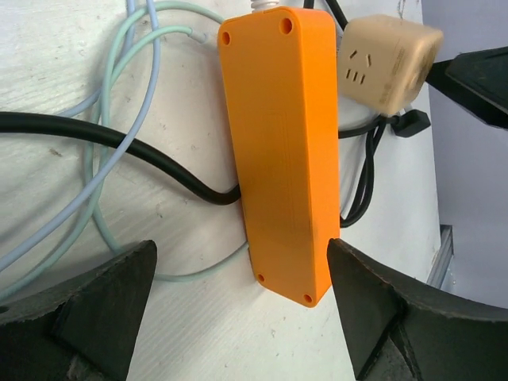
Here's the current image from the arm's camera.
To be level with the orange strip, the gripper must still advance 1.5in.
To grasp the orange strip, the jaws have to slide right.
